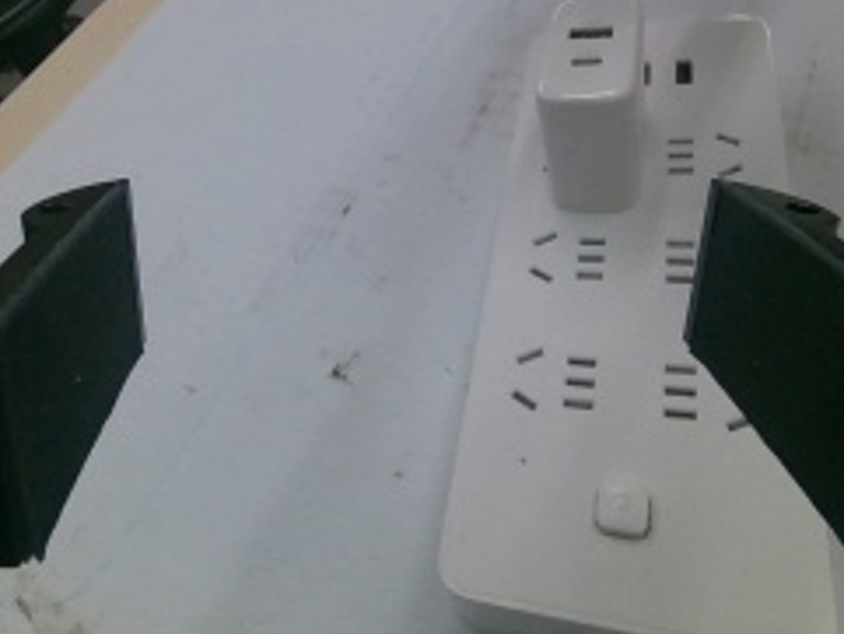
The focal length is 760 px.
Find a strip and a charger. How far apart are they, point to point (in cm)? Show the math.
Strip: pixel (621, 411), depth ≈ 19.8 cm
Charger: pixel (590, 113), depth ≈ 21.2 cm
Offset in the image plane ≈ 8.0 cm
Depth offset = 21.2 - 19.8 = 1.4 cm
Distance = sqrt(offset in the image plane^2 + depth offset^2) = sqrt(8.0^2 + 1.4^2) = 8.1 cm
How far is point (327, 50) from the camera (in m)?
0.392
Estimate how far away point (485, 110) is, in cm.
33.0
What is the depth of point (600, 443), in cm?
19.5
